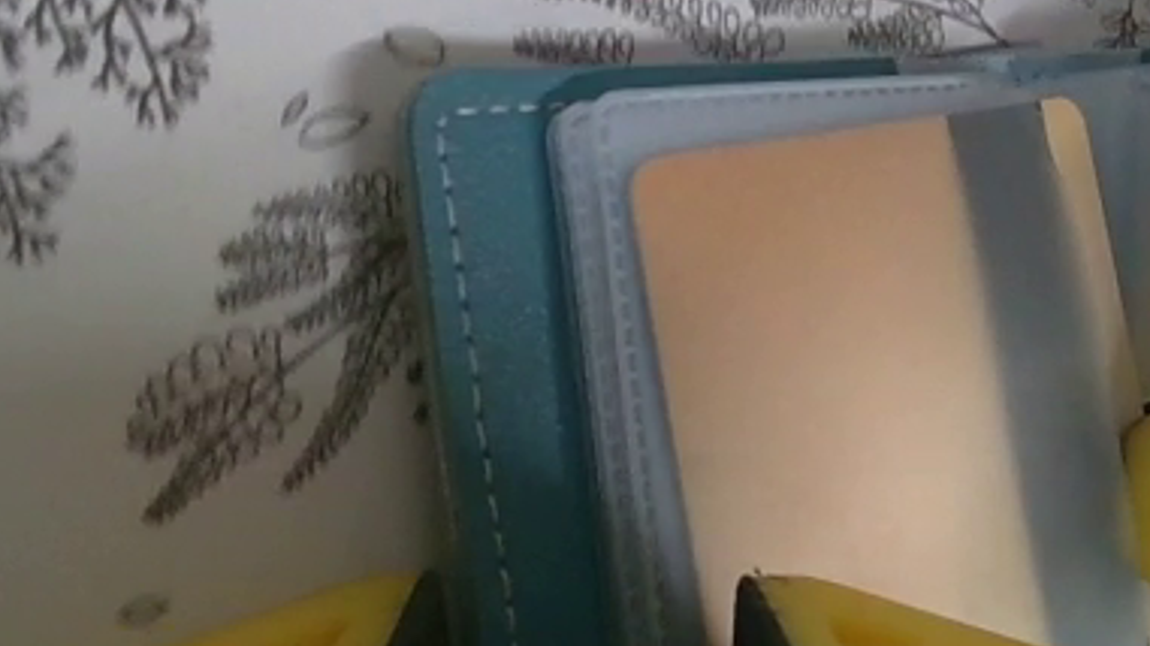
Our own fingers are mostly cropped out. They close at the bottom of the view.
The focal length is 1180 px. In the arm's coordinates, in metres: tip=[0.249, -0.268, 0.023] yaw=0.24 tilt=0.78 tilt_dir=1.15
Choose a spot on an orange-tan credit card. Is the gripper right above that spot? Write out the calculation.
Orange-tan credit card: pixel (864, 378)
Spot straight below the gripper: (594, 628)
Error right in the image ≈ 0.026 m
Error up in the image ≈ 0.019 m
Image right, in the arm's axes = (cos(yaw), sin(yaw)) = (cos(0.24), sin(0.24)) = (0.971, 0.238)
Image up, in the arm's axes = (-sin(yaw), cos(yaw)) = (-0.238, 0.971)
Move = error right × image right + error up × image up = 0.026 × (0.971, 0.238) + 0.019 × (-0.238, 0.971) = (0.021, 0.025) m
Target = tip + move = (0.249, -0.268) + (0.021, 0.025) = (0.270, -0.243) m
Distance to move = √(0.021² + 0.025²) = 0.033 m
Lined up (within 0.02 m)? 0.033 ≥ 0.02, so no
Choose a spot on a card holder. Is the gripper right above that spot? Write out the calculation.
Card holder: pixel (496, 378)
Spot straight below the gripper: (594, 628)
Error right in the image ≈ -0.009 m
Error up in the image ≈ 0.020 m
Image right, in the arm's axes = (cos(yaw), sin(yaw)) = (cos(0.24), sin(0.24)) = (0.971, 0.238)
Image up, in the arm's axes = (-sin(yaw), cos(yaw)) = (-0.238, 0.971)
Move = error right × image right + error up × image up = -0.009 × (0.971, 0.238) + 0.020 × (-0.238, 0.971) = (-0.013, 0.017) m
Target = tip + move = (0.249, -0.268) + (-0.013, 0.017) = (0.236, -0.251) m
Distance to move = √((-0.013)² + 0.017²) = 0.021 m
Lined up (within 0.02 m)? 0.021 ≥ 0.02, so no
